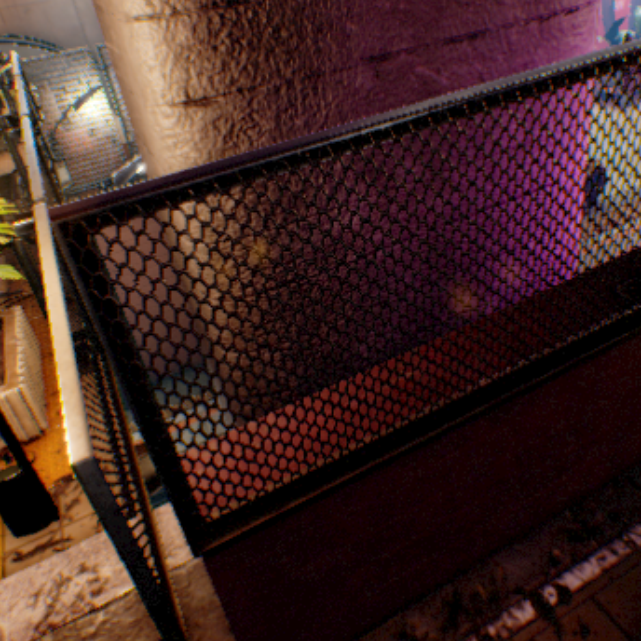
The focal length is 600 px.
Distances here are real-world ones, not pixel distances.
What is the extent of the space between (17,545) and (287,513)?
6.18 feet

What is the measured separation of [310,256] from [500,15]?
6.01ft

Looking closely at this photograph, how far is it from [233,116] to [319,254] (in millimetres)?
1005

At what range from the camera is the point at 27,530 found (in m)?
3.27

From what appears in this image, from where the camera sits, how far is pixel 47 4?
16.5 metres

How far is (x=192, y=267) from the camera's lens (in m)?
3.71

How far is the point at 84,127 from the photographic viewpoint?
35.5 ft

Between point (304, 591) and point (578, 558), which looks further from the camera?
point (578, 558)

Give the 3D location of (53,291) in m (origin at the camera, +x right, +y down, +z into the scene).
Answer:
(-1.21, -0.15, 2.76)

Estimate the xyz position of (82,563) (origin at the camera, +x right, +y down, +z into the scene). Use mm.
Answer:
(-1126, 1140, 3014)

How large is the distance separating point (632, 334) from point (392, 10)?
2.06 metres

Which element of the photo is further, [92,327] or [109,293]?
[92,327]

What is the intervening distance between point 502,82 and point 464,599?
88.8 inches

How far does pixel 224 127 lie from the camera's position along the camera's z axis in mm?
3036

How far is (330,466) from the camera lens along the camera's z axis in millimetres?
2073

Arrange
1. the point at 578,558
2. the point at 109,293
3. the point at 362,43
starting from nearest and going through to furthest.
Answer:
the point at 109,293 < the point at 578,558 < the point at 362,43

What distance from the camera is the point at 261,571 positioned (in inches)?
86.8

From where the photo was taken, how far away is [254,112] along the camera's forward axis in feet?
10.0

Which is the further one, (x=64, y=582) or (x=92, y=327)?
(x=92, y=327)

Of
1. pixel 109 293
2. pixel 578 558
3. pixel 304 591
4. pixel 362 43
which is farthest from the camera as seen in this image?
pixel 362 43

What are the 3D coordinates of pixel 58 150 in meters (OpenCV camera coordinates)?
(-4.71, -3.14, 10.78)

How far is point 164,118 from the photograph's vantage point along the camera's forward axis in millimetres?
2993

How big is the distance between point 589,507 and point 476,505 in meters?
0.79
